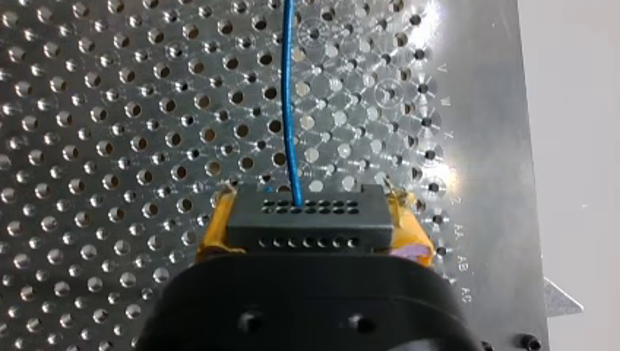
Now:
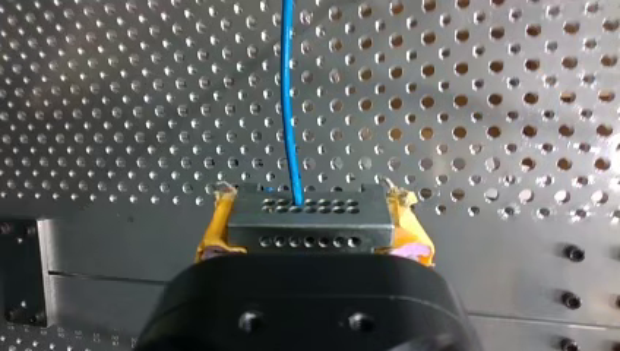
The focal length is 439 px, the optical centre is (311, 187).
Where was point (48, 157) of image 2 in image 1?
out of view
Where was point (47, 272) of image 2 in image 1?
out of view
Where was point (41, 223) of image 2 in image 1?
out of view
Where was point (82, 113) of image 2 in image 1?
out of view
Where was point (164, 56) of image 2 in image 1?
out of view
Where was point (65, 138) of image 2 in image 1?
out of view
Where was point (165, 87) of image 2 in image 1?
out of view
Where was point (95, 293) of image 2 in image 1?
out of view
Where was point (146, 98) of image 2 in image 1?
out of view
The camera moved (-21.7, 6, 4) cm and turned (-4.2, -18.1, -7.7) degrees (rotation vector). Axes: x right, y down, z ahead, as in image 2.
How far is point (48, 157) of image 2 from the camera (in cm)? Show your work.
Same point in image 1: out of view, so can't triangulate
Depth by eye ≈ 40.4 cm
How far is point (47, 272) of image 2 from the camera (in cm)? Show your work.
Same point in image 1: out of view, so can't triangulate
Depth by eye ≈ 41.3 cm
